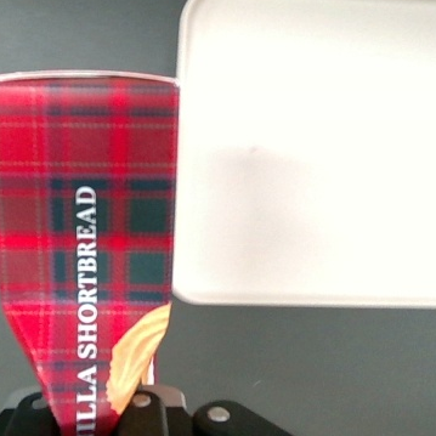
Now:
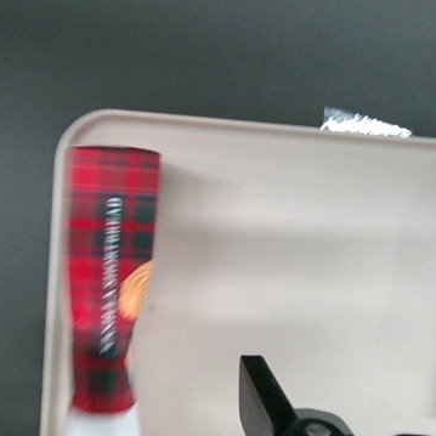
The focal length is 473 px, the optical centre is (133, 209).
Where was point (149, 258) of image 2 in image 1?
moved
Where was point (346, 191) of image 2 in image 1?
[422, 47]
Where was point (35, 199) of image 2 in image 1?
[162, 58]
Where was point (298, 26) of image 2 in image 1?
out of view
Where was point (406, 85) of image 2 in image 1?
out of view
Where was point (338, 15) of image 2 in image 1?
out of view
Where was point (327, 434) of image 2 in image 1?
on the gripper
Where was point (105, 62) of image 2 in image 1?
out of view
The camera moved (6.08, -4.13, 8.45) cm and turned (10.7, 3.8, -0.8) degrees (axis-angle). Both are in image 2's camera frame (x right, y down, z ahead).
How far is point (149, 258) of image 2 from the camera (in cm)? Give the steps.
Same point in image 1: it moved, so can't triangulate
Estimated depth ≈ 21.1 cm
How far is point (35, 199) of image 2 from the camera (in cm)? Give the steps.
Same point in image 1: (162, 58)
Lens distortion: small
Without the rotation = (162, 58) rotated by (-10.7, -3.8, 0.8) degrees = (131, 151)
Parallax in x = 131 - 35 = 96 px
Pixels from centre = 131 - 133 = -2 px
Depth = (focal length * move right - pixels from centre * move ahead) / parallax = (473 * 6.08 - (-2) * 8.45) / 96 = (2875.84 - (-16.9)) / 96 = 2892.74 / 96 = 30.1 cm
